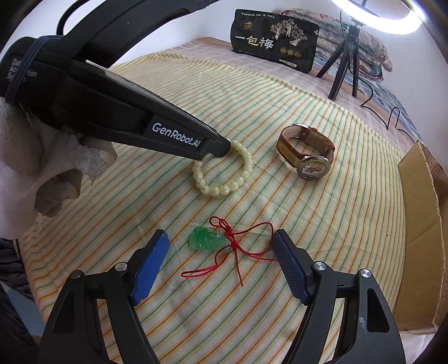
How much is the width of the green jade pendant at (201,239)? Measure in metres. Close to 0.013 metres.
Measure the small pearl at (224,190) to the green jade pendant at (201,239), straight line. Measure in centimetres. Best guess: 4.2 centimetres.
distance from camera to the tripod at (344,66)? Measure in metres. Approximately 0.216 metres.
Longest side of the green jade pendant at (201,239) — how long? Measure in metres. I make the green jade pendant at (201,239) about 0.029 metres.
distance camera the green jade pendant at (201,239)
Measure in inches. 4.5 inches, roughly.
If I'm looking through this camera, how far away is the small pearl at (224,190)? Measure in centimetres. Roughly 13.4 centimetres from the viewpoint.
